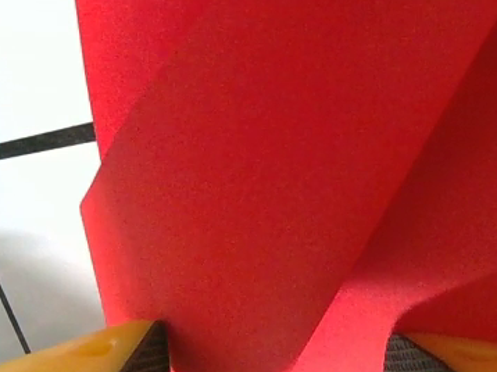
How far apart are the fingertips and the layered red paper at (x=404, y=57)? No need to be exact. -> 5 cm
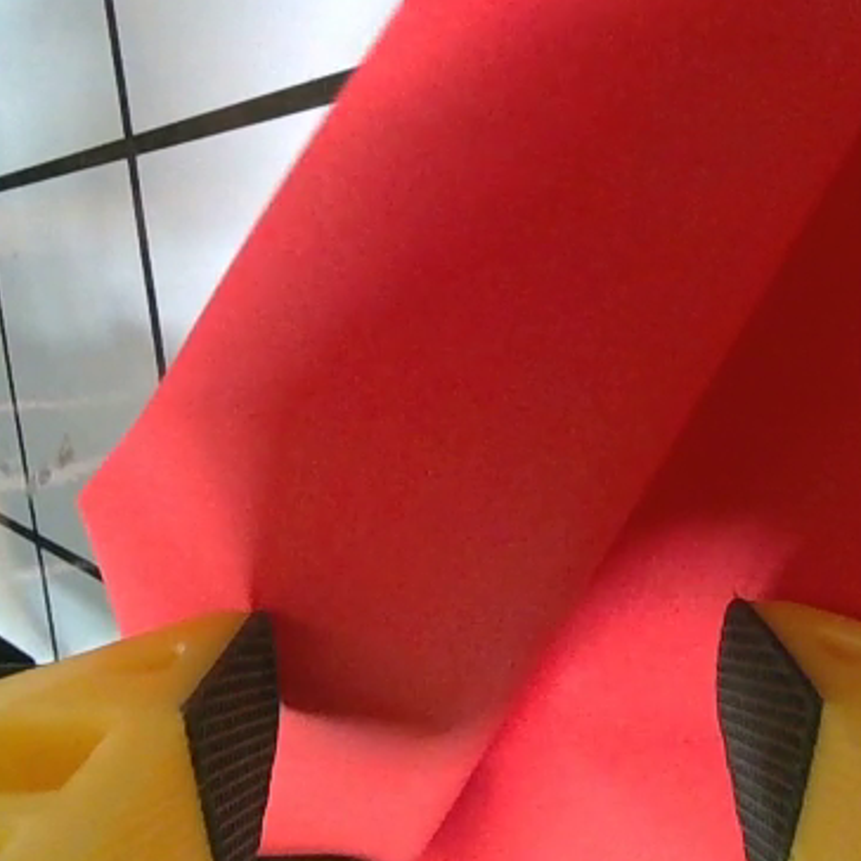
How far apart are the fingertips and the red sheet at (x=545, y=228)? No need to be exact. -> 4 cm
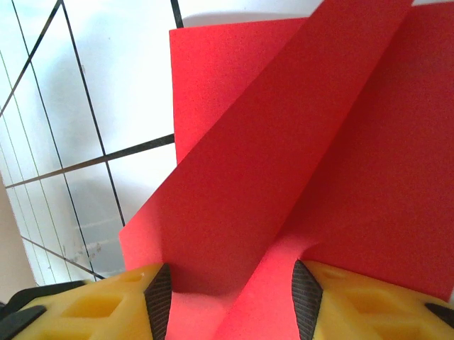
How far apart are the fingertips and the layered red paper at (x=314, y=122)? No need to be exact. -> 6 cm
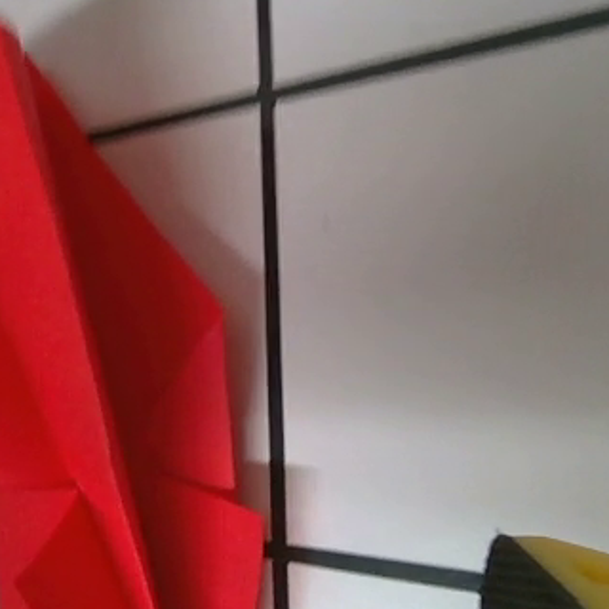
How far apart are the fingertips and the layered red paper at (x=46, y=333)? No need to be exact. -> 9 cm
